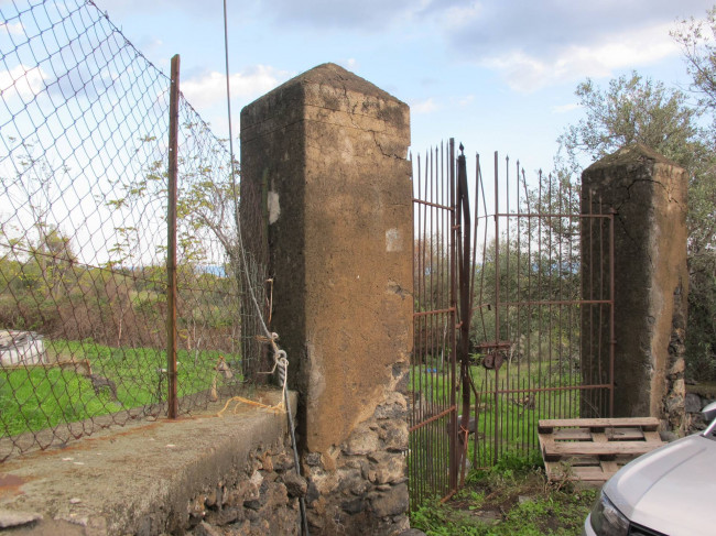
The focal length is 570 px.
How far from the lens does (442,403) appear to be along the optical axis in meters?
4.81

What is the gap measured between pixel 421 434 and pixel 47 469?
10.1 ft

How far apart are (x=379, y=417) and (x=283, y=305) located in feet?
3.19

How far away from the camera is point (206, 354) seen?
3.21 metres

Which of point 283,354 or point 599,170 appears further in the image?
point 599,170

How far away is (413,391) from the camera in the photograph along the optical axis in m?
4.23

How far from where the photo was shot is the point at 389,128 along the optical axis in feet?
12.3

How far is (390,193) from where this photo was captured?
147 inches

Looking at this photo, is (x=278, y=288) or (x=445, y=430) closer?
(x=278, y=288)

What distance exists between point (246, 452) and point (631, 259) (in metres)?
4.28

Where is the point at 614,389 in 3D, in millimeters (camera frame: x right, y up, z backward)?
(2499, -1182, -5535)

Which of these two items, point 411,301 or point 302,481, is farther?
point 411,301

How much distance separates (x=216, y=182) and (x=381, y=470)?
2.09m

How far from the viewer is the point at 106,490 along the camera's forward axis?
6.05ft

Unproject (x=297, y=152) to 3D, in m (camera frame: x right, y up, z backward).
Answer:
(-0.35, 0.67, -3.31)

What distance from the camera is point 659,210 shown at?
5395 millimetres

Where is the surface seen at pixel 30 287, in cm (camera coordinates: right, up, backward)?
(-127, -8, -220)

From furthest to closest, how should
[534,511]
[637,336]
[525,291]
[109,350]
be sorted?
[525,291] > [637,336] > [534,511] > [109,350]

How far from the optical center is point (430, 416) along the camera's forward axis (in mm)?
4629

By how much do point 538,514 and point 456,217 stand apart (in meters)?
2.54

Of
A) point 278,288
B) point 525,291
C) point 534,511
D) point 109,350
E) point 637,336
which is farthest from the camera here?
point 525,291

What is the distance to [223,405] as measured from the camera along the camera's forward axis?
3.13 metres

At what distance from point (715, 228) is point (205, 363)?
7408 millimetres
